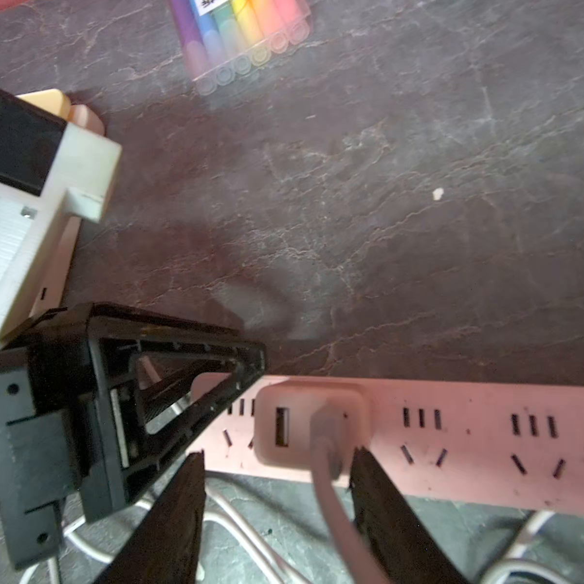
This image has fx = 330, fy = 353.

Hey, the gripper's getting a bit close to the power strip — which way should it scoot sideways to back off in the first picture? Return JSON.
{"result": "left"}
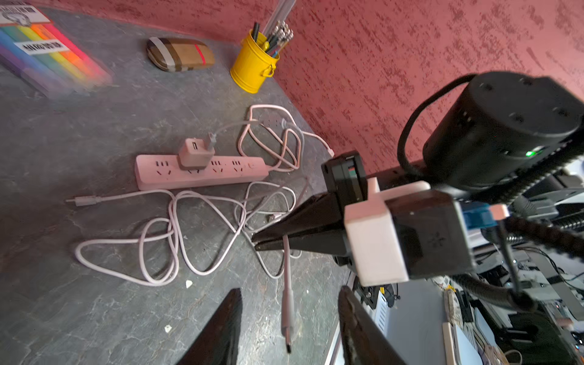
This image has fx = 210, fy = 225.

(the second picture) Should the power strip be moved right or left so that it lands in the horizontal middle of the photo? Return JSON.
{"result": "right"}
